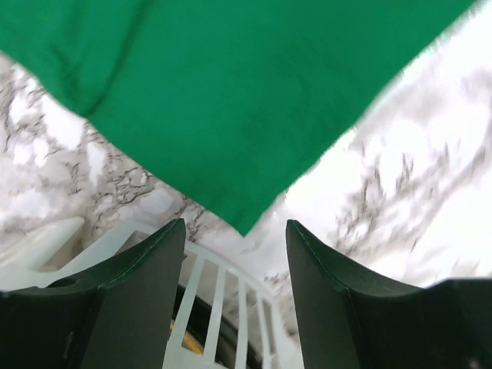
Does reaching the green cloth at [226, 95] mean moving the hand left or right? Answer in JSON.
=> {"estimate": "left"}
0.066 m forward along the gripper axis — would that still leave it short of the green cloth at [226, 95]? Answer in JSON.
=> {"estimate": true}
